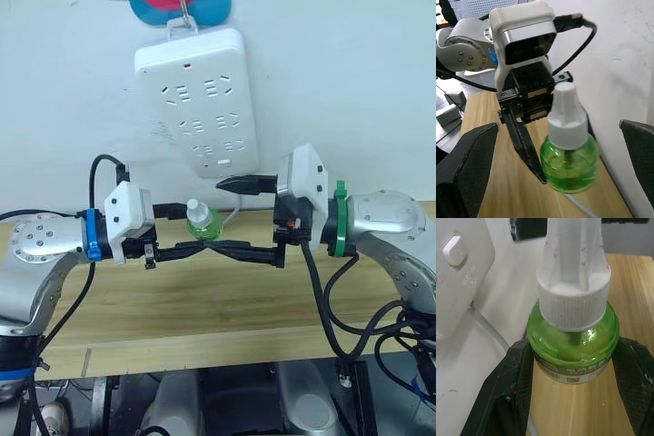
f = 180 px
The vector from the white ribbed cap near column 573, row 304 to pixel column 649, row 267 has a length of 53.1 cm.
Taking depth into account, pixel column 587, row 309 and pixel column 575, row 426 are 21.8 cm apart.
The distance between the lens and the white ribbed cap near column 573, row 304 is 5.6 cm.
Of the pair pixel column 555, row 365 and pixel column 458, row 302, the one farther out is pixel column 458, row 302.
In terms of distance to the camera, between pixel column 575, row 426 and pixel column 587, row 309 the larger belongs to pixel column 575, row 426.
